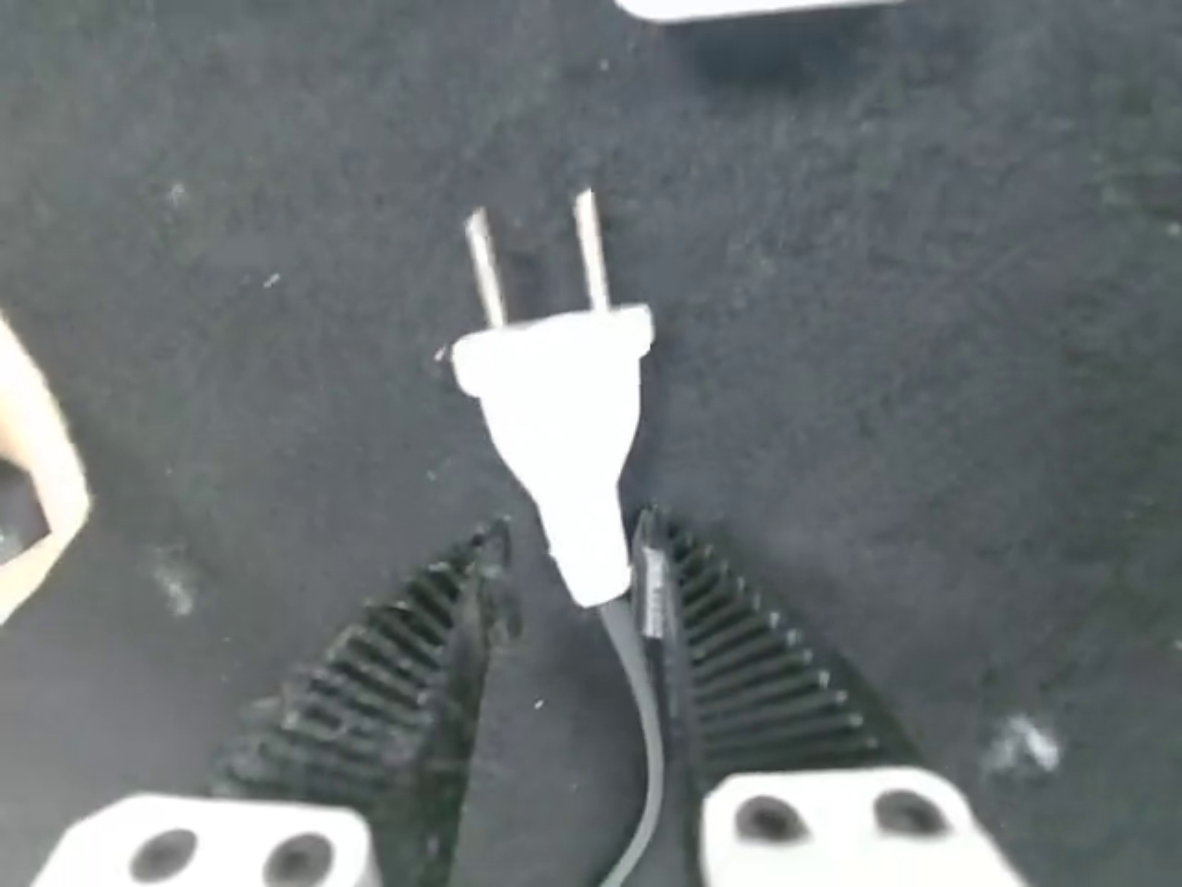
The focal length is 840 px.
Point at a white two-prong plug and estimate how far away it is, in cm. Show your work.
Position in the image: (556, 388)
Edge pixels: (462, 387), (639, 403)
Apparent span = sqrt((639 - 462)**2 + (403 - 387)**2) = 178 px
Physical span ~ 2.4 cm
Depth = focal length * physical span / apparent span = 840 * 2.4 / 178 = 11.3 cm
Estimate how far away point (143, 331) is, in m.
0.12
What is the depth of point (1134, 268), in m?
0.10
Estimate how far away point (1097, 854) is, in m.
0.13
